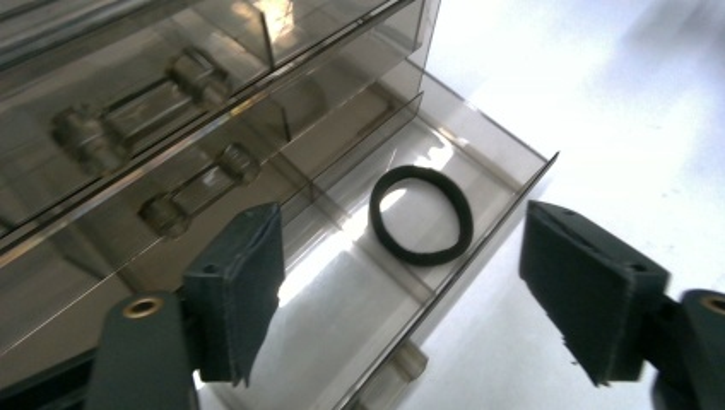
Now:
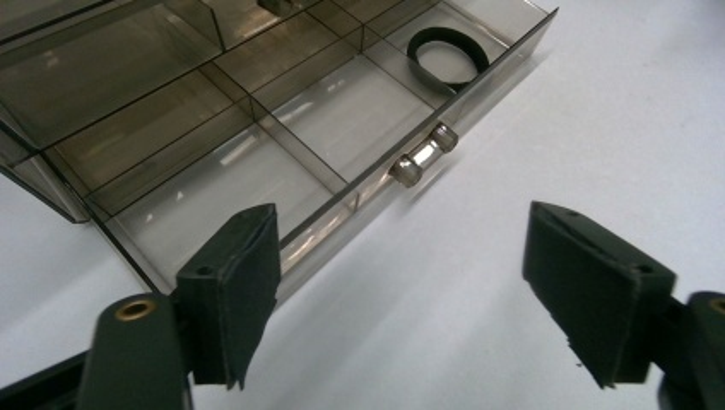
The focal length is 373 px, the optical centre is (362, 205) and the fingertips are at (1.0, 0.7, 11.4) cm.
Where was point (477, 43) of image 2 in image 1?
[459, 187]
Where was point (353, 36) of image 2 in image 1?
[304, 192]
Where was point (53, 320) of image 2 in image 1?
out of view
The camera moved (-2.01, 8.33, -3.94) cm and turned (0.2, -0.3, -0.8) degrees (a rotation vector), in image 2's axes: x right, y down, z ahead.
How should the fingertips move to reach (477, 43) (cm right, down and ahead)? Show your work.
Same point in image 1: (459, 187)
Lens distortion: small
Without the rotation = (459, 187) rotated by (-0.2, 0.3, 0.8) degrees = (461, 190)
Disparity in y = 190 - 43 = 147 px
Pixels from centre = 190 - 205 = -15 px
Depth = (focal length × move down - pixels from centre × move ahead) / disparity = (373 × 8.33 - (-15) × (-3.94)) / 147 = (3107.09 - 59.1) / 147 = 3047.99 / 147 = 20.7 cm
Right of the camera = (x - centre x) × depth / focal length = (477 - 362) × 20.7 / 373 = 6.4 cm
Down from the camera = (y - centre y) × depth / focal length = (43 - 205) × 20.7 / 373 = -9.0 cm
From the fingertips = (right, down, depth) - fingertips = (6.4, -9.0, 20.7) - (1.0, 0.7, 11.4) = (5.4, -9.7, 9.3) cm
Is that point where the fingertips would close? no
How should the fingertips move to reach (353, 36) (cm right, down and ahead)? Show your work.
Same point in image 1: (304, 192)
Lens distortion: small
Without the rotation = (304, 192) rotated by (-0.2, 0.3, 0.8) degrees = (306, 193)
Disparity in y = 193 - 36 = 157 px
Pixels from centre = 193 - 205 = -12 px
Depth = (focal length × move down - pixels from centre × move ahead) / disparity = (373 × 8.33 - (-12) × (-3.94)) / 157 = (3107.09 - 47.28) / 157 = 3059.81 / 157 = 19.5 cm
Right of the camera = (x - centre x) × depth / focal length = (353 - 362) × 19.5 / 373 = -0.5 cm
Down from the camera = (y - centre y) × depth / focal length = (36 - 205) × 19.5 / 373 = -8.8 cm
From the fingertips = (right, down, depth) - fingertips = (-0.5, -8.8, 19.5) - (1.0, 0.7, 11.4) = (-1.5, -9.5, 8.1) cm
Is that point where the fingertips would close? no
